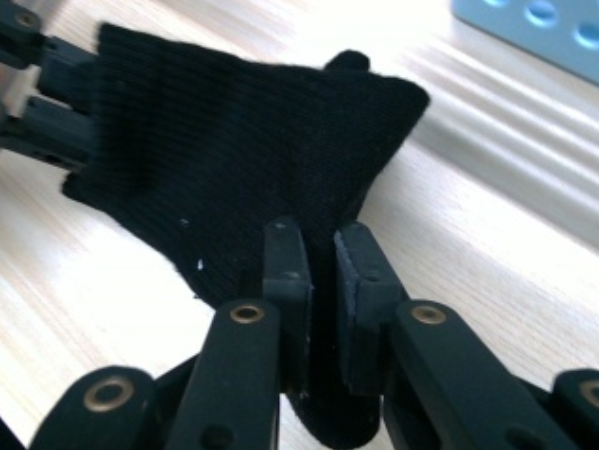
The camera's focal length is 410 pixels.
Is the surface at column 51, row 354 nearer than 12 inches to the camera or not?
yes
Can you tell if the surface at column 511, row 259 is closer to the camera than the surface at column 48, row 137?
no
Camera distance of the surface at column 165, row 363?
about 6.1 inches
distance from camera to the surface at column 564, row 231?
about 5.3 inches
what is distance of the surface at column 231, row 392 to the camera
about 2.1 inches
